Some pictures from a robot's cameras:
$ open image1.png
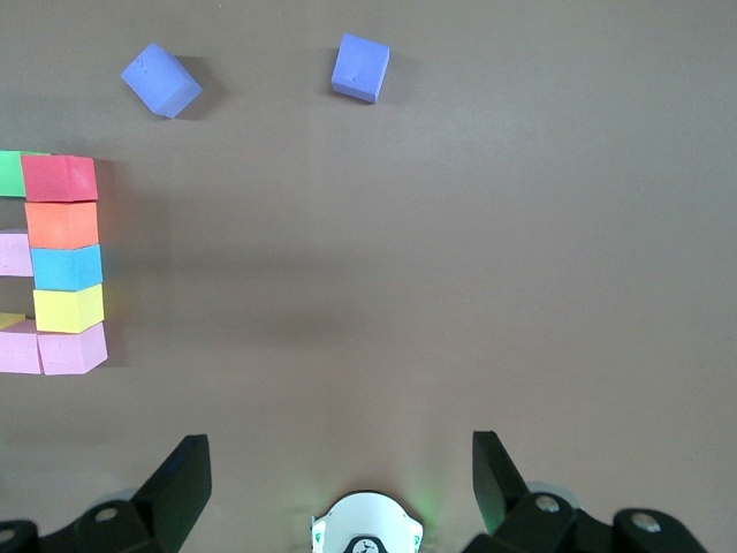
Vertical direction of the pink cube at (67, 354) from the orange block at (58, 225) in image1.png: down
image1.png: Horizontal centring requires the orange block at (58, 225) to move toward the right.
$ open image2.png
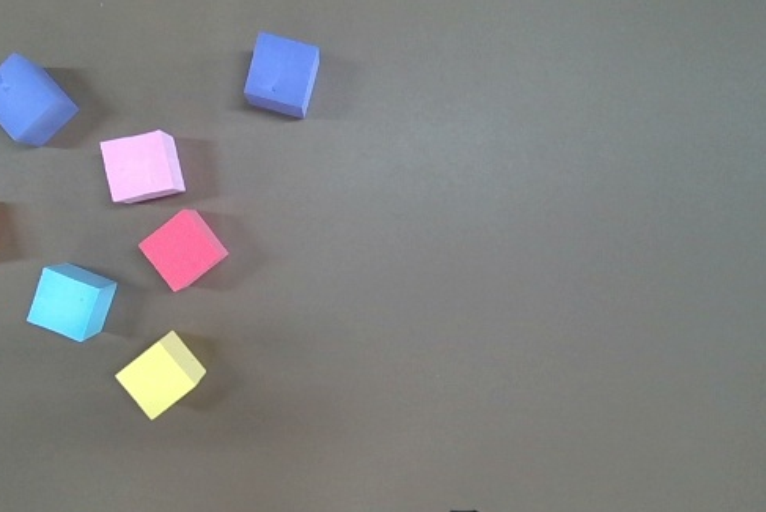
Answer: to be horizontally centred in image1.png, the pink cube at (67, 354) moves right.
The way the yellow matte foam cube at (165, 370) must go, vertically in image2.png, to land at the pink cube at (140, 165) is up.
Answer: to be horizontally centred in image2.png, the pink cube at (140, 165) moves right.
